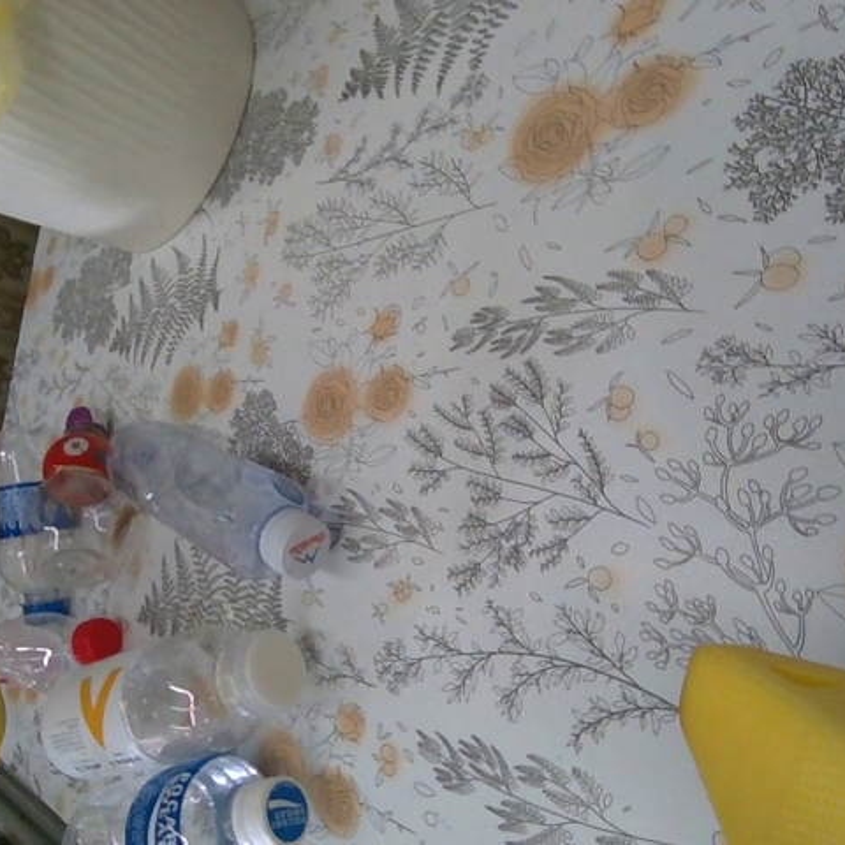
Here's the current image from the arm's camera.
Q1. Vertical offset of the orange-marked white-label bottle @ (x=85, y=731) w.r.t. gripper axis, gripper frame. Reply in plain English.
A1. Shift 240 mm down to line up.

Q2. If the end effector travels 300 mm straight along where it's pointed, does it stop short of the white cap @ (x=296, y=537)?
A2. no

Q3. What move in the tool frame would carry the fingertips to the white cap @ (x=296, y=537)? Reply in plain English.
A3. It's 18 mm left, 117 mm down and 204 mm forward.

